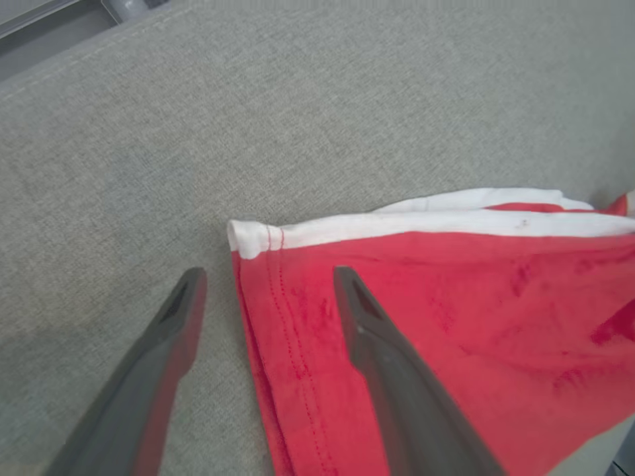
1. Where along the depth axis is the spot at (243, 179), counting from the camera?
It's 16.3 cm away.
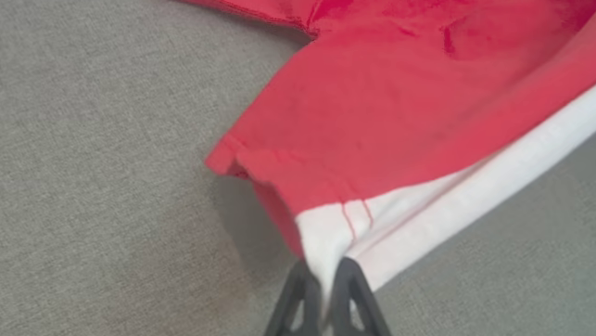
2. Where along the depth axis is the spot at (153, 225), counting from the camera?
It's 22.4 cm away.
